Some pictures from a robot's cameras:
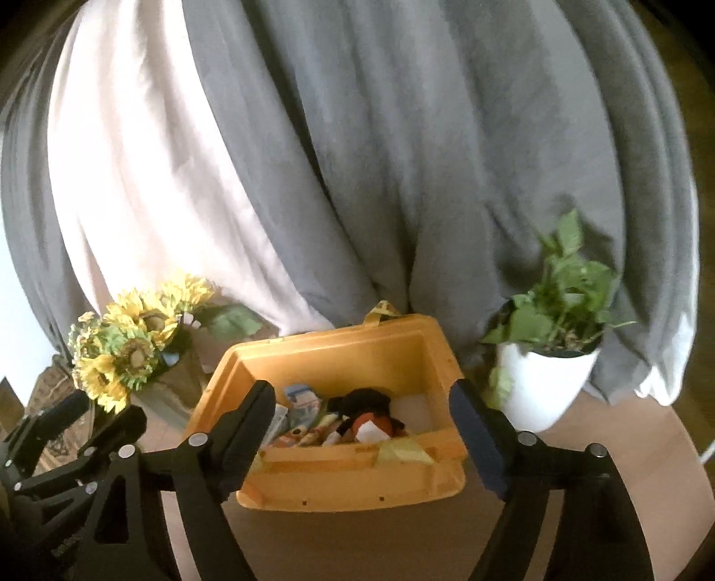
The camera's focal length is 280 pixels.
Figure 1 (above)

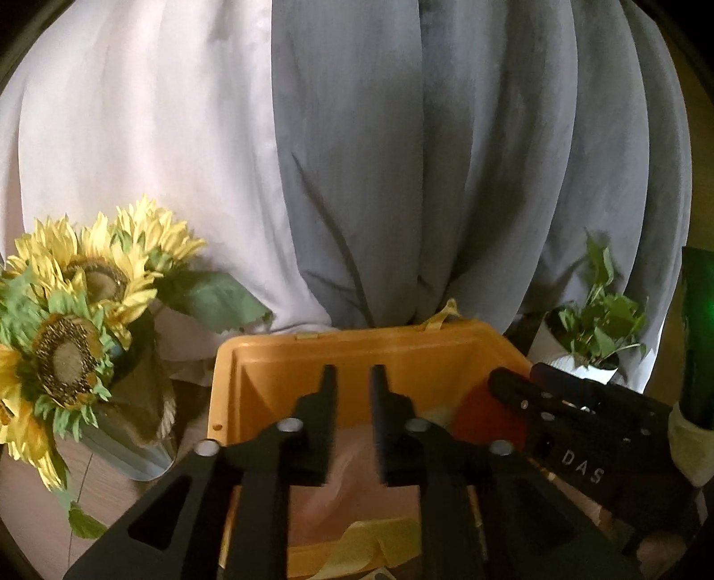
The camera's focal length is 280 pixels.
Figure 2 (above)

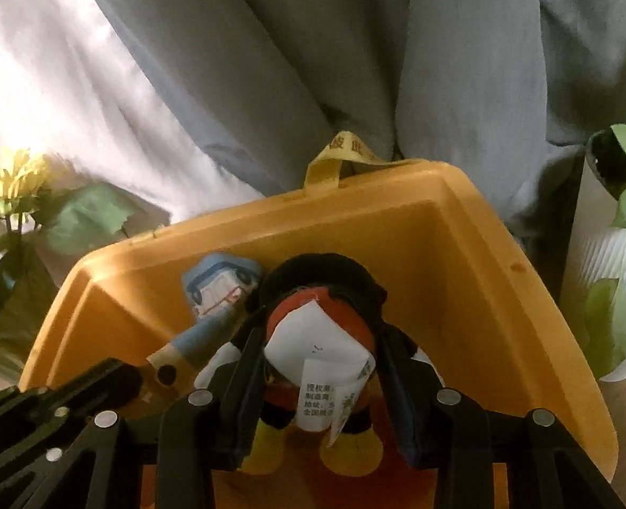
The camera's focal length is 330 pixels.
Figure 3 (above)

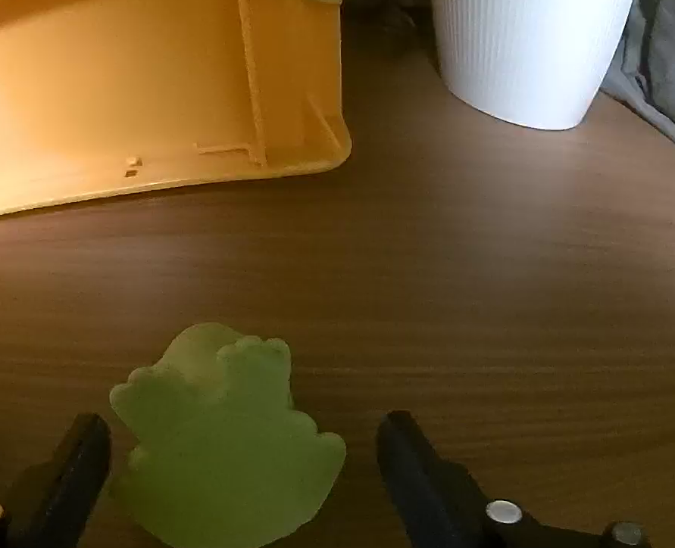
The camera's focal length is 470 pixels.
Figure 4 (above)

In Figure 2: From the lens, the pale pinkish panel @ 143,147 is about 18.1 centimeters away.
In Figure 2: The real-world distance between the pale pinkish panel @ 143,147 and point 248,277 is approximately 18.8 centimeters.
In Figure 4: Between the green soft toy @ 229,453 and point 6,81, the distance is 17.2 centimeters.
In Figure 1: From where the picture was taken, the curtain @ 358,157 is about 29.7 centimeters away.
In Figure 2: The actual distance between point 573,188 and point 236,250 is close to 44.2 centimeters.
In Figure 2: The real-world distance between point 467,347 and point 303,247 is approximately 23.5 centimeters.
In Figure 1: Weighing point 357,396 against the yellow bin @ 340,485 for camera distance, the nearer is the yellow bin @ 340,485.
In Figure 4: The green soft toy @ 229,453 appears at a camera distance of 9.7 centimeters.
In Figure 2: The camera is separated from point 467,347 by 29.3 centimeters.
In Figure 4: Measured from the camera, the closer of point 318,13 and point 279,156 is point 318,13.
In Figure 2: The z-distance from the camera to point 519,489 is 5.0 centimeters.
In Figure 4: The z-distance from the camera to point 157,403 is 9.5 centimeters.
